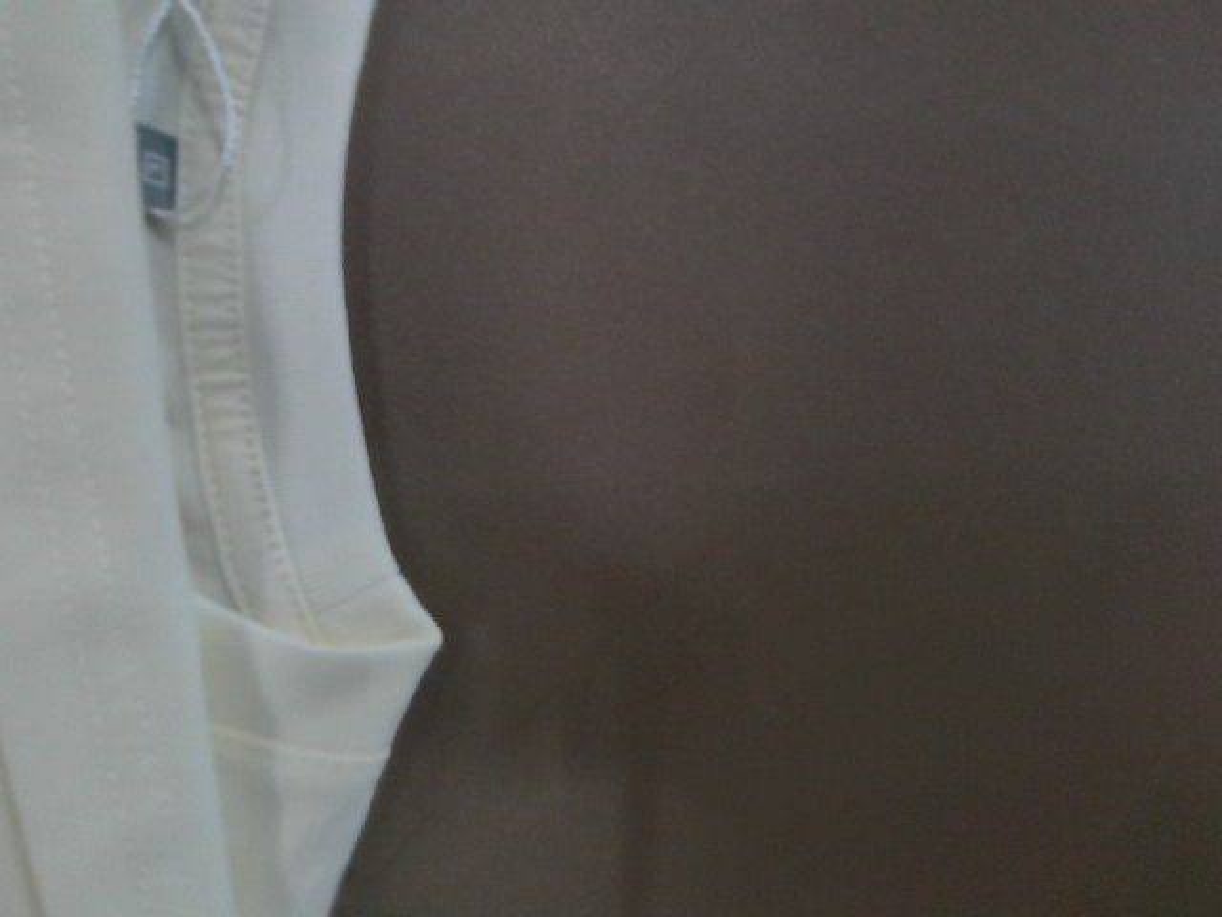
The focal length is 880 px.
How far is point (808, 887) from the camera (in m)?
0.190
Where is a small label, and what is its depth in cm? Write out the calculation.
Position in the image: (155, 144)
Endpoints: (156, 128), (160, 208)
Span in pixels = √((160 − 156)² + (208 − 128)²) = 80 px
Actual span ≈ 1.4 cm
Depth = focal length × actual span / span in pixels = 880 × 1.4 / 80 = 15.4 cm
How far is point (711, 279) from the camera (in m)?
0.186
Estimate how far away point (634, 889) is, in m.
0.179
